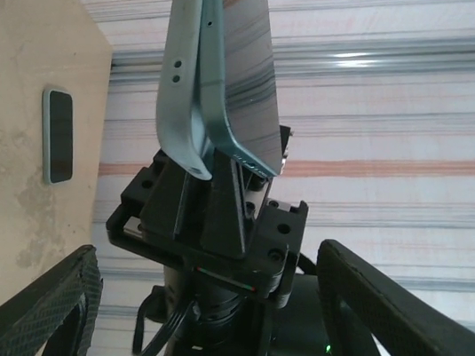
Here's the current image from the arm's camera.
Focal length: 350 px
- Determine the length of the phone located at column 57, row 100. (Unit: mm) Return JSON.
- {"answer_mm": 150}
